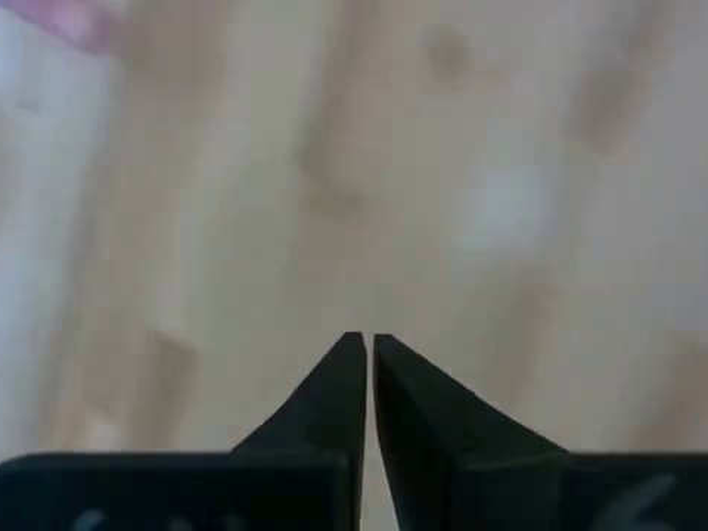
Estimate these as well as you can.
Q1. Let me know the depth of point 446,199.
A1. Roughly 0.215 meters.

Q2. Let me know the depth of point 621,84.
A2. Roughly 0.204 meters.

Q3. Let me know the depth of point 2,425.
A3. Roughly 0.248 meters.

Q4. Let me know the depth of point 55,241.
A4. Roughly 0.234 meters.

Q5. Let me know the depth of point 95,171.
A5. Roughly 0.228 meters.

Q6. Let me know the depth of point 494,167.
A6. Roughly 0.212 meters.

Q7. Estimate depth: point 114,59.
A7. Roughly 0.221 meters.

